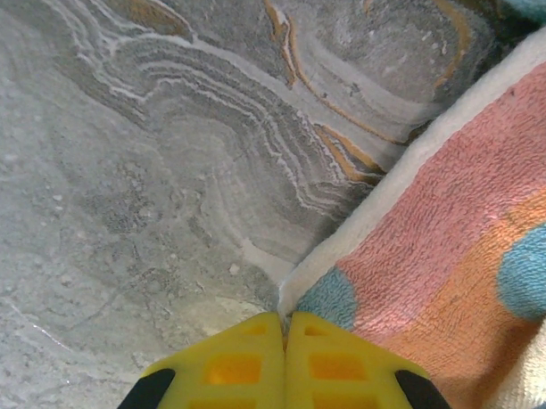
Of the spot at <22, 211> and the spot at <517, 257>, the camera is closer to the spot at <22, 211>.
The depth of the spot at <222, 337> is 0.08 meters.
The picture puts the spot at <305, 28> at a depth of 0.07 meters.
